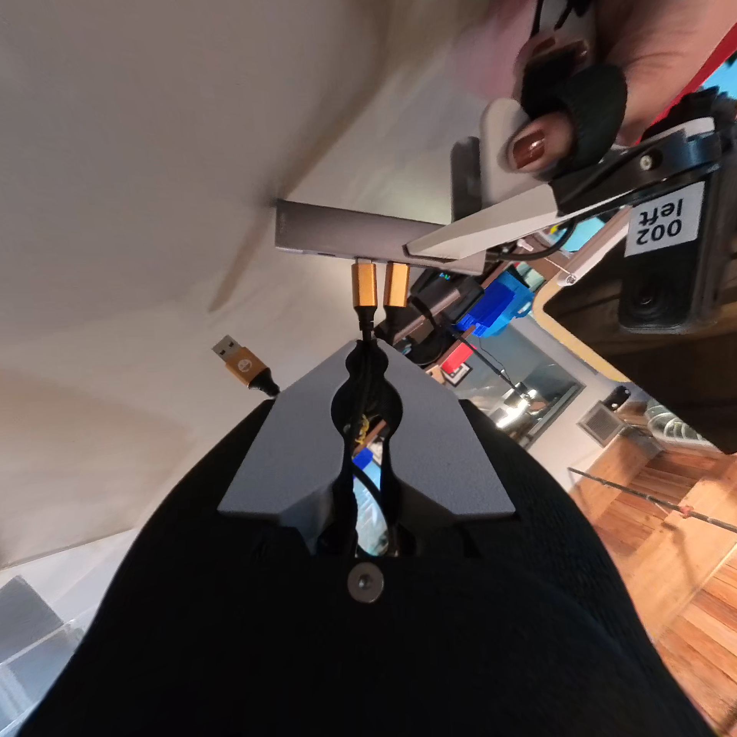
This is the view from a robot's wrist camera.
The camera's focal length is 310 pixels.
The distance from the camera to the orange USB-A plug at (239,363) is 145 mm.
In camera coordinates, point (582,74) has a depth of 123 mm.
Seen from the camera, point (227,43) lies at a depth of 85 mm.
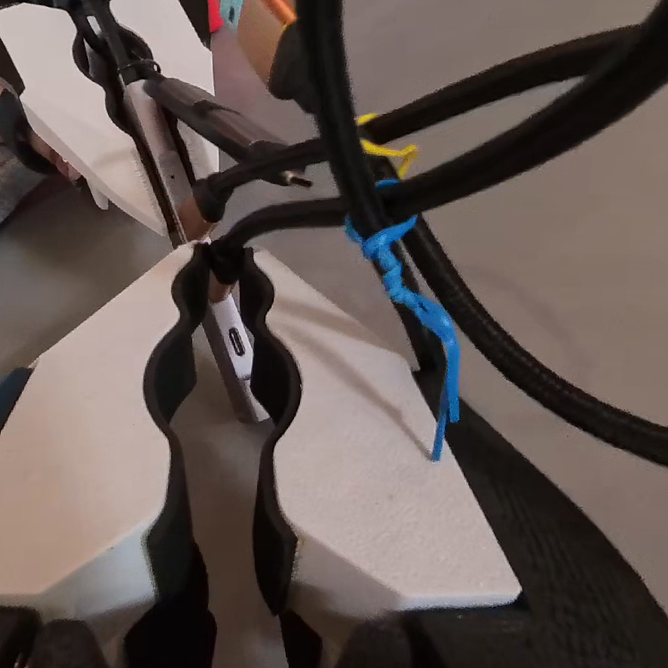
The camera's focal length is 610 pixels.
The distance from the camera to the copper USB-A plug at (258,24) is 107 mm.
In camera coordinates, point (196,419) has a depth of 194 mm.
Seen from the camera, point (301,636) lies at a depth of 149 mm.
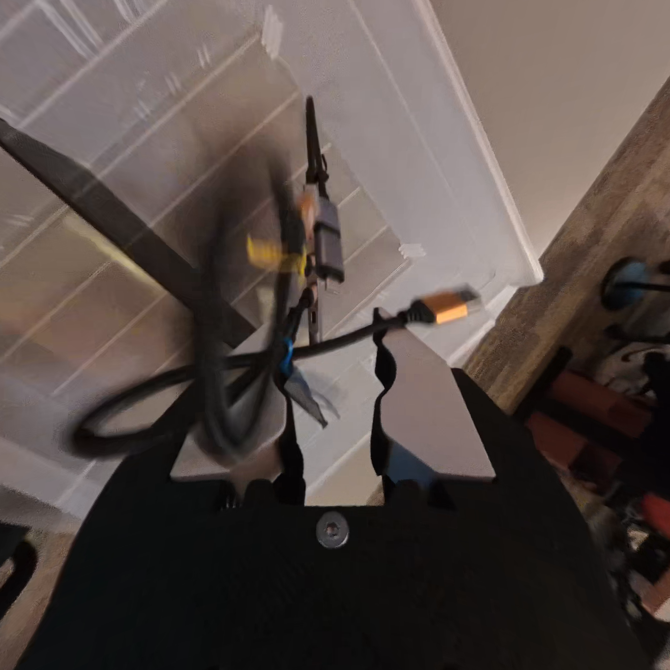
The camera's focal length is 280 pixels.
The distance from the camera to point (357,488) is 292 mm.
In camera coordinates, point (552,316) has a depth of 1254 mm.
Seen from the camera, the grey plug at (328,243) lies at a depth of 129 mm.
